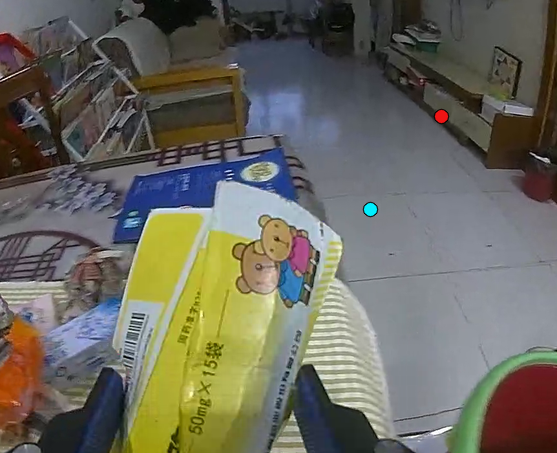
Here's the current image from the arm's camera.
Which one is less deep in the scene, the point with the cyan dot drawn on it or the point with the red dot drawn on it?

the point with the cyan dot drawn on it

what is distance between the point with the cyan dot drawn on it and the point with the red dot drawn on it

1.44 m

